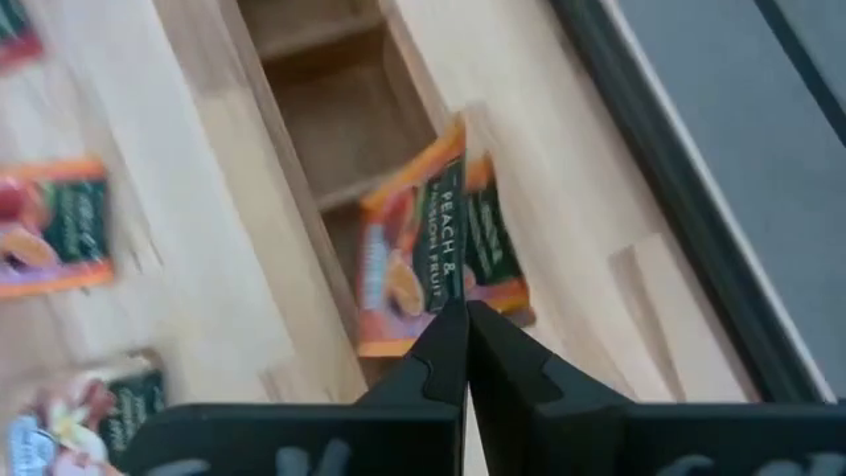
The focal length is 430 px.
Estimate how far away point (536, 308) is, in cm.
24.1
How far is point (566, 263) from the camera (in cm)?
24.8
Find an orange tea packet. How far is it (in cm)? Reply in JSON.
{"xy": [54, 251], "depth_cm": 21.1}
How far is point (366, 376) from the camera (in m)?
0.219
